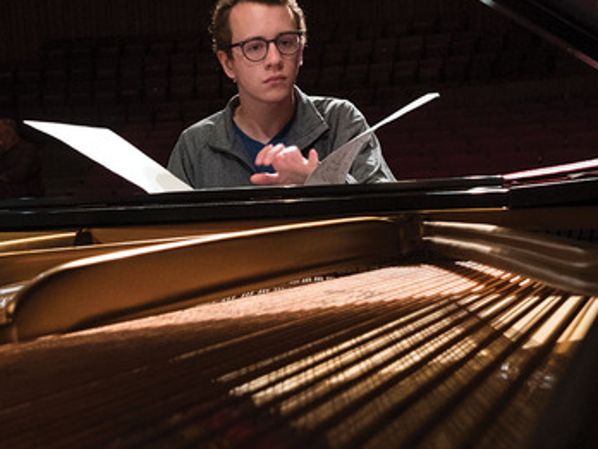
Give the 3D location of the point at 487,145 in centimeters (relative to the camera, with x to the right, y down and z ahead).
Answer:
(153, -64, 767)

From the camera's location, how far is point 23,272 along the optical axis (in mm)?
1597

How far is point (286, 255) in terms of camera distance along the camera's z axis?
1.78 metres

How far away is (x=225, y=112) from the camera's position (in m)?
3.42

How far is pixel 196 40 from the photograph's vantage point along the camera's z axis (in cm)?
1201

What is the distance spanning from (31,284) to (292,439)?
0.69 metres

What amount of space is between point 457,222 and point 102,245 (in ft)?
2.50

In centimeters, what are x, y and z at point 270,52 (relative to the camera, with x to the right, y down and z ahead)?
(-10, -57, 310)

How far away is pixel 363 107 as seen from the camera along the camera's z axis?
9.47 m

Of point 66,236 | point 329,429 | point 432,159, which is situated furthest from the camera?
point 432,159

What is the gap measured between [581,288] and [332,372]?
50 centimetres

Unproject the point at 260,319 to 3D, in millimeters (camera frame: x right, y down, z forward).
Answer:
(-62, 145, 1382)

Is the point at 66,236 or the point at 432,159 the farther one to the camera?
the point at 432,159

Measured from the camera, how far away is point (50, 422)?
2.79ft

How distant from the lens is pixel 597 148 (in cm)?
736

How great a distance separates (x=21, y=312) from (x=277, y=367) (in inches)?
18.7

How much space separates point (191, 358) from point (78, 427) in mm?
299

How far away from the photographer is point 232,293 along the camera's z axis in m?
1.69

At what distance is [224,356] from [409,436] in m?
0.39

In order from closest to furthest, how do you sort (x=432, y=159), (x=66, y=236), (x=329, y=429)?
(x=329, y=429)
(x=66, y=236)
(x=432, y=159)

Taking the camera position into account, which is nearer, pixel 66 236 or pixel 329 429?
pixel 329 429

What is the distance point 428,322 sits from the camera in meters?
1.28
